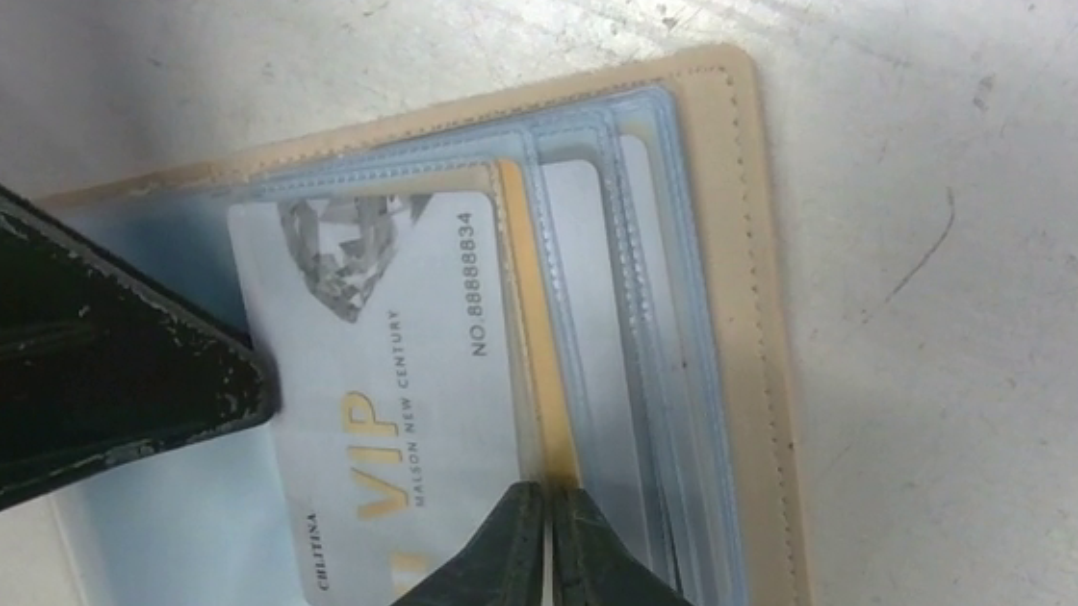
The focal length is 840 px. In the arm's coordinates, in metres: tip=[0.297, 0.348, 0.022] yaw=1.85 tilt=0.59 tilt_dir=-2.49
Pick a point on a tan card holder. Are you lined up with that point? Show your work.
Tan card holder: pixel (707, 74)
Spot straight below the gripper: (564, 470)
Gap right in the picture ≈ 0.024 m
Gap up in the picture ≈ 0.071 m
Picture right, in the arm's axes = (cos(yaw), sin(yaw)) = (cos(1.85), sin(1.85)) = (-0.276, 0.961)
Picture up, in the arm's axes = (-sin(yaw), cos(yaw)) = (-0.961, -0.276)
Move = gap right × picture right + gap up × picture up = 0.024 × (-0.276, 0.961) + 0.071 × (-0.961, -0.276) = (-0.075, 0.003) m
Target = tip + move = (0.297, 0.348) + (-0.075, 0.003) = (0.222, 0.351) m
Distance to move = √((-0.075)² + 0.003²) = 0.075 m
Lined up (within 0.02 m)? 0.075 ≥ 0.02, so no
